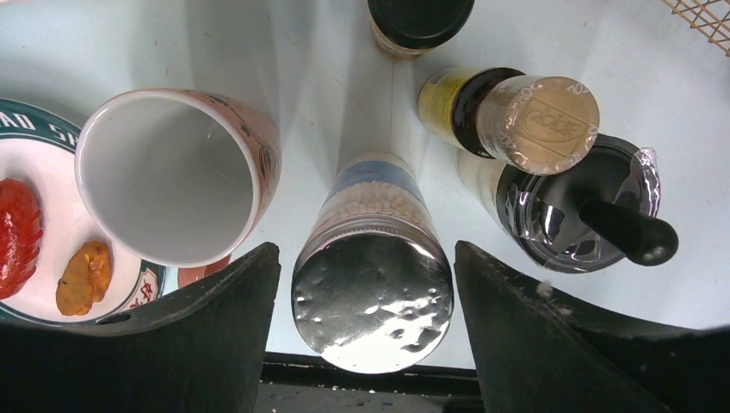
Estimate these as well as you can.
Question: Find the left/right offset of the green-rimmed plate at (x=39, y=137) relative to the tips of the gripper.
A) left by 8.8 in
B) right by 8.8 in
Answer: A

Question: Would the gripper still be short of the green-rimmed plate at (x=39, y=137) after advancing 2.9 in in the direction it points?
A) Yes
B) No
Answer: A

Question: please estimate depth for the spice jar at (x=371, y=281)
A) 2.6 in
B) 4.8 in
Answer: B

